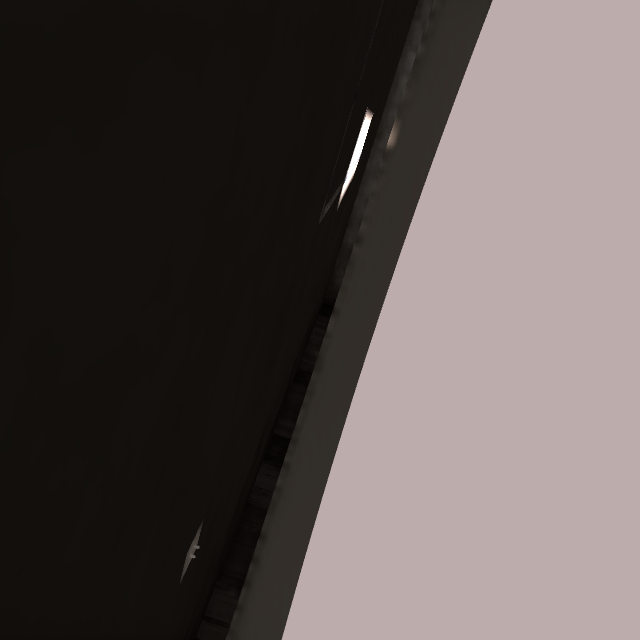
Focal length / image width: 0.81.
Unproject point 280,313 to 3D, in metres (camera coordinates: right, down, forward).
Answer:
(-0.080, -0.013, 1.061)

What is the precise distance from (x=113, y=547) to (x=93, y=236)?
0.27 m

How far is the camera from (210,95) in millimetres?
282

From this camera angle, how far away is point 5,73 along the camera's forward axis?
0.13 metres

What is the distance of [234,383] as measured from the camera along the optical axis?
2.395 feet

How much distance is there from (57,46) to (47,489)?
0.19 metres

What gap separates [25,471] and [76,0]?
173mm

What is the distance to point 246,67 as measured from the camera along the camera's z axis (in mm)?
327

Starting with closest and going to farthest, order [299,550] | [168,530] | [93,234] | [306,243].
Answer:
[299,550] < [93,234] < [168,530] < [306,243]

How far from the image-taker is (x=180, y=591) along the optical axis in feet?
2.95

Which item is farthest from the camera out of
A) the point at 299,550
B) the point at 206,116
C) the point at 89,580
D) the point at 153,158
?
the point at 89,580

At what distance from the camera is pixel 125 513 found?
1.263 feet

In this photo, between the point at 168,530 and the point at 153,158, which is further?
the point at 168,530

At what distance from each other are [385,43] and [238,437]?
4.107 ft

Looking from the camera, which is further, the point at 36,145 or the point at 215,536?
the point at 215,536

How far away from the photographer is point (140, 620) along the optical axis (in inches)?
23.49

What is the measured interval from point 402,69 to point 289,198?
11.459 feet

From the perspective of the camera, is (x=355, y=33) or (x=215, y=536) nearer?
(x=355, y=33)

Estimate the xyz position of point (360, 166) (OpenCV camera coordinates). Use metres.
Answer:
(0.220, -0.832, 2.840)

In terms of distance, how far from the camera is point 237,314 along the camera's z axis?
578 millimetres

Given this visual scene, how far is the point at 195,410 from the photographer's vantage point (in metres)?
0.52

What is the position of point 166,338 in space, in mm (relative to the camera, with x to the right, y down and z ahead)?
(-101, 12, 345)

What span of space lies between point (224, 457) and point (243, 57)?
717 mm
